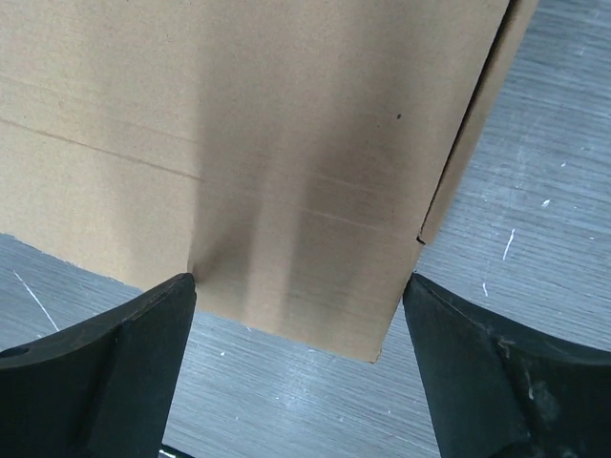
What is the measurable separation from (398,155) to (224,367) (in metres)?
0.208

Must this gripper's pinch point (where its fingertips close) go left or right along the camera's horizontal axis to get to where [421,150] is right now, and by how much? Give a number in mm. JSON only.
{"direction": "right", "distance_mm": 38}

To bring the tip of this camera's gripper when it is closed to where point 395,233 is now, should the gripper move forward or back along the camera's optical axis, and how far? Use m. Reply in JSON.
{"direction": "back", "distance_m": 0.026}

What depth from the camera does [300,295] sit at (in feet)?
0.467

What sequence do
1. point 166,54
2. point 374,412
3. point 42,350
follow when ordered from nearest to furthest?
point 42,350, point 166,54, point 374,412

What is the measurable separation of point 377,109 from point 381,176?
2.0cm

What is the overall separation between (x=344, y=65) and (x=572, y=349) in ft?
0.287

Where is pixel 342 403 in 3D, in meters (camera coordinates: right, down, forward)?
(0.028, 0.112, 0.247)

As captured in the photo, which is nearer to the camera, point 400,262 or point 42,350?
point 42,350

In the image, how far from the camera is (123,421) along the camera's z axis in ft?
0.299

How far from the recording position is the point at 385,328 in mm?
142

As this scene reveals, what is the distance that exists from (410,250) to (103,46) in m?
0.122

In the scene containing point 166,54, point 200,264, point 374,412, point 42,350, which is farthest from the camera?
point 374,412

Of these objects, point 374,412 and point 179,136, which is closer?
point 179,136

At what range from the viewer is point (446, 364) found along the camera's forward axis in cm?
10.4

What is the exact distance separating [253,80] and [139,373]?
9.0 centimetres

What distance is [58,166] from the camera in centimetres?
14.5

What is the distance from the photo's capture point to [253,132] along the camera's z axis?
0.395ft

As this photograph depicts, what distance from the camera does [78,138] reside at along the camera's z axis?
0.138 m

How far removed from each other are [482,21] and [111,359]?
12.2 centimetres

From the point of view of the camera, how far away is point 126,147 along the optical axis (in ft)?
0.441

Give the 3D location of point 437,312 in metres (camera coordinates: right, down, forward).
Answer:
(0.041, 0.023, 0.110)

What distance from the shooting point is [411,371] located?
222mm

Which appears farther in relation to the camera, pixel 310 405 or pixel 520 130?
pixel 310 405

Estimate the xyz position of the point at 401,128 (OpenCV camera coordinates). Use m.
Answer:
(0.029, -0.031, 0.109)

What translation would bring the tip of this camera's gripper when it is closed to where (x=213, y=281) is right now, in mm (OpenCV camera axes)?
(-33, 1, 0)

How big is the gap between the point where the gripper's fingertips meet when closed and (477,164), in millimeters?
97
